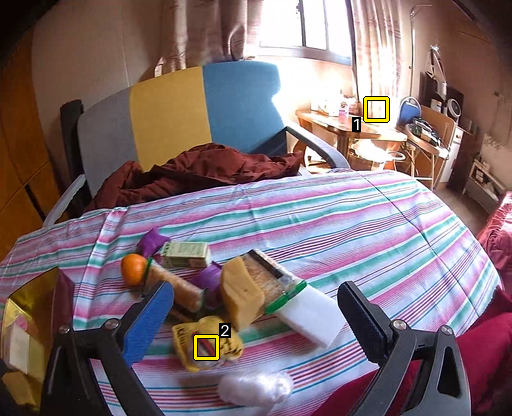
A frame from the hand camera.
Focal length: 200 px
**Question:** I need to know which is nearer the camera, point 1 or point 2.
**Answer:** point 2

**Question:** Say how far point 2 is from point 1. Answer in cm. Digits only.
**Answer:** 153.5

